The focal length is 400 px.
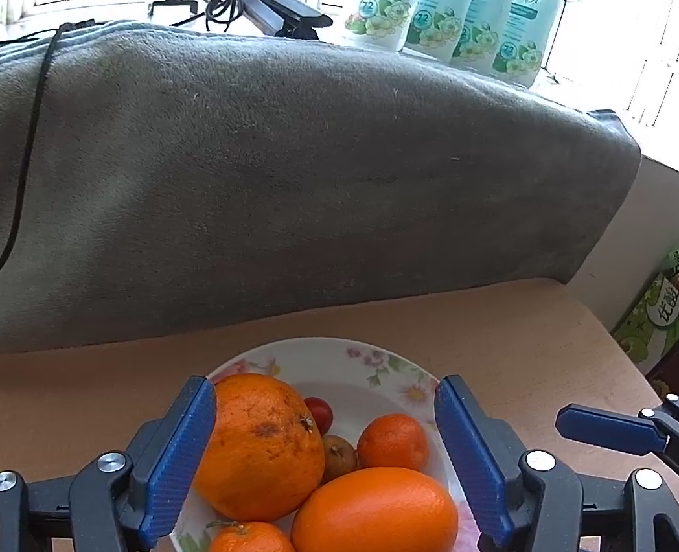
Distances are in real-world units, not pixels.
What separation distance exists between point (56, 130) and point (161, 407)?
0.166m

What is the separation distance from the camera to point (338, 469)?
0.191 metres

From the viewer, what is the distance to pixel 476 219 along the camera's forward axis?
28.6cm

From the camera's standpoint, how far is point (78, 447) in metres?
0.179

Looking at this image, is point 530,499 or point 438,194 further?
point 438,194

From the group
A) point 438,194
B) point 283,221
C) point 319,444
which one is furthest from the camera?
point 438,194

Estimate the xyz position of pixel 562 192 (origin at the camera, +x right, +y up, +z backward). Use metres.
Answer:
(0.194, 0.073, -0.303)

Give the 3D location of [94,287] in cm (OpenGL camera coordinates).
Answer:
(-12.6, -0.6, -17.8)

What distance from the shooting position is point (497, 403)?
27.0 cm

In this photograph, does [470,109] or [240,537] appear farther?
[470,109]

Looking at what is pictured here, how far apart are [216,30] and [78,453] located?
0.901 feet

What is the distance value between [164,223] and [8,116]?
0.325 ft

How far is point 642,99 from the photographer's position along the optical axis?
1.327m

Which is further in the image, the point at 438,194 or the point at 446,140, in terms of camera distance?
the point at 438,194

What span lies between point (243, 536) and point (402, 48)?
443mm

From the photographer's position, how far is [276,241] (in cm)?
21.9

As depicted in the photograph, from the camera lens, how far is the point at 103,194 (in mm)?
162

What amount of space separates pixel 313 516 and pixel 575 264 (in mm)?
396

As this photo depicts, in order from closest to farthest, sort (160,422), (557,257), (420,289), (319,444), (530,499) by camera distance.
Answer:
(530,499) → (160,422) → (319,444) → (420,289) → (557,257)

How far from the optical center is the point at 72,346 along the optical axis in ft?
0.683

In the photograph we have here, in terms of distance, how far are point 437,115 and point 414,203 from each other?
0.196ft

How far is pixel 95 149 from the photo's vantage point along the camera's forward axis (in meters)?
0.153

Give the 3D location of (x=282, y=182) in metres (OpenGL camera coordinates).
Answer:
(-0.029, 0.048, -0.197)
